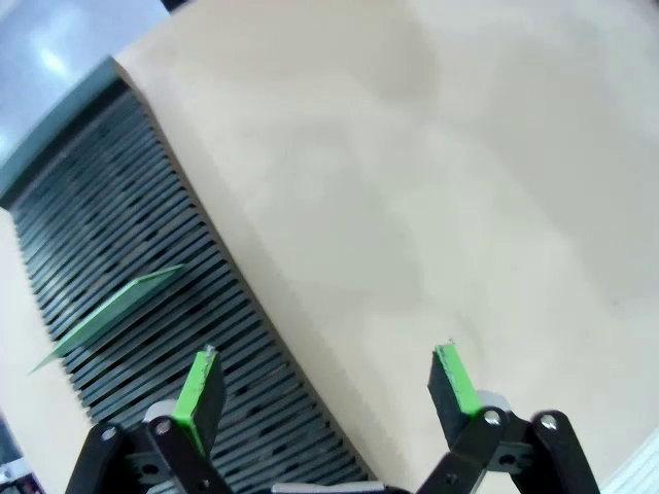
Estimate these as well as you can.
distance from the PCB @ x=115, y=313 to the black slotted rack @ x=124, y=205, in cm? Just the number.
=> 8.2
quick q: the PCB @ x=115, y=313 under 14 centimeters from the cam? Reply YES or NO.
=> NO
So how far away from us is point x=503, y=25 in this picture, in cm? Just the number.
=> 27.3
